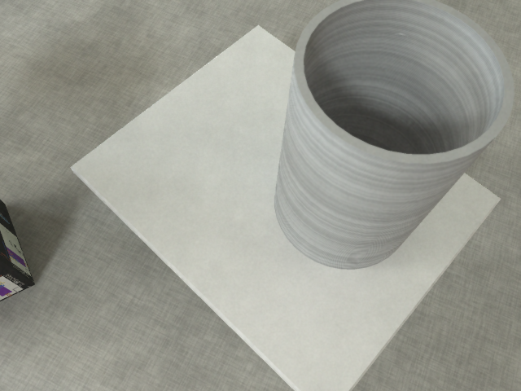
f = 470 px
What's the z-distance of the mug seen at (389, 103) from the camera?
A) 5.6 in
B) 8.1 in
B
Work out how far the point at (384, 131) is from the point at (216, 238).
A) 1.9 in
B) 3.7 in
B
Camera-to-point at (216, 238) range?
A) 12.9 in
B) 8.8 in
B
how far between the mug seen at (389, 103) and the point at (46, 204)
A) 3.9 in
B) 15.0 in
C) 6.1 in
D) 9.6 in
D
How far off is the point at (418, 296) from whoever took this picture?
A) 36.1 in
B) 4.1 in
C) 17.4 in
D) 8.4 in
D
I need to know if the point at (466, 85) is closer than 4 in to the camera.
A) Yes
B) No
B
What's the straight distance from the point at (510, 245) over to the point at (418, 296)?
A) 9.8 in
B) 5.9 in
B
